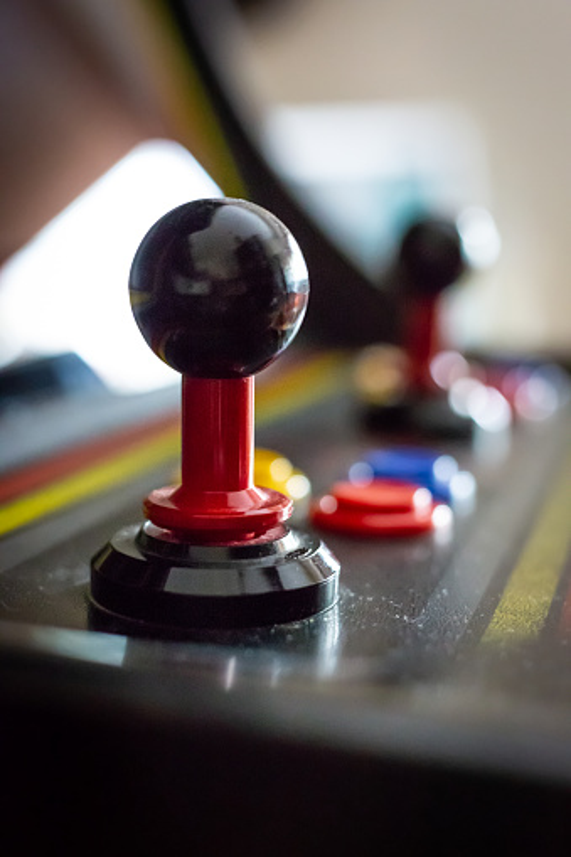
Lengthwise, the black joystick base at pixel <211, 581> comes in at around 1.9in.
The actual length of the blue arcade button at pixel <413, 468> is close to 1.3in.
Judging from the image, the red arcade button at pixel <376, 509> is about 1.2in long.
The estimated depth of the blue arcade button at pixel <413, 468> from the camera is 16.8in.
